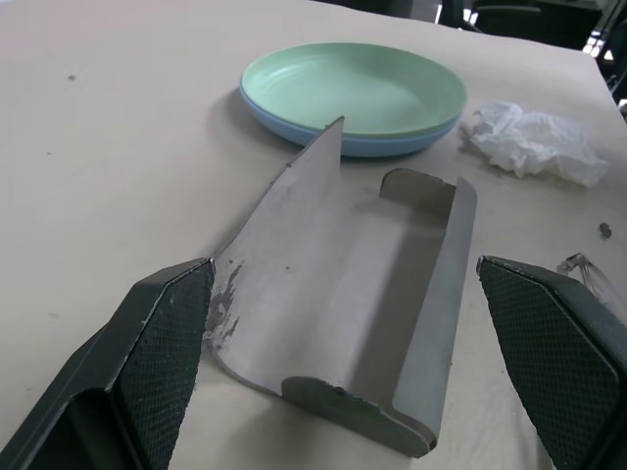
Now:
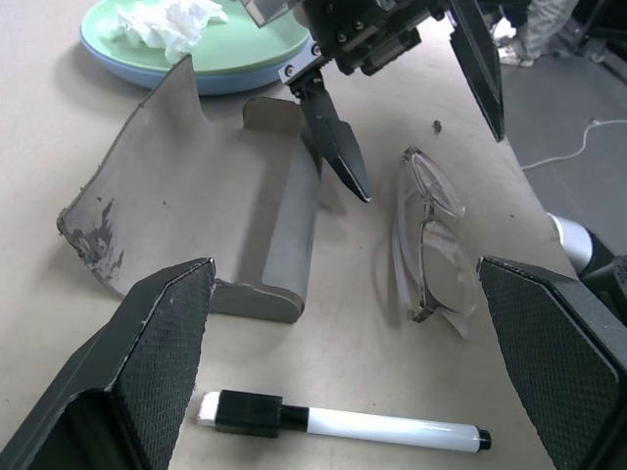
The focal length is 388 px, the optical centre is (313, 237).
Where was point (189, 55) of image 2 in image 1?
[342, 117]
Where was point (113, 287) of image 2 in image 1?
[222, 360]
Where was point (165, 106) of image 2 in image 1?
[311, 168]
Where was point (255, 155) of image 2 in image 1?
[389, 230]
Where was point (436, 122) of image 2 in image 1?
[603, 225]
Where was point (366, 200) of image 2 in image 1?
hidden
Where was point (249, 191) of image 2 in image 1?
[378, 271]
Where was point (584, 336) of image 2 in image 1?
on the gripper
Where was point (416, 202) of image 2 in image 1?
hidden
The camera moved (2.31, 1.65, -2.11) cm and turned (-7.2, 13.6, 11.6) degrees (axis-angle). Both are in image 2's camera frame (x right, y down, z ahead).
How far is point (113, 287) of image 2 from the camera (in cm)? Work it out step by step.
Same point in image 1: (222, 360)
Lens distortion: small
Without the rotation = (222, 360) rotated by (7.2, -13.6, -11.6) degrees = (147, 342)
Disparity in y = 342 - 287 = 55 px
Pixels from centre = 342 - 237 = 105 px
Depth = (focal length * move down - pixels from centre * move ahead) / disparity = (388 * 1.65 - 105 * (-2.11)) / 55 = (640.2 - (-221.55)) / 55 = 861.75 / 55 = 15.7 cm
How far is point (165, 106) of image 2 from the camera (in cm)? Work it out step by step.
Same point in image 1: (311, 168)
Lens distortion: small
Without the rotation = (311, 168) rotated by (7.2, -13.6, -11.6) degrees = (196, 125)
Disparity in x = 196 - 165 = 31 px
Pixels from centre = 196 - 313 = -117 px
Depth = (focal length * move right - pixels from centre * move ahead) / disparity = (388 * 2.31 - (-117) * (-2.11)) / 31 = (896.28 - 246.87) / 31 = 649.41 / 31 = 20.9 cm
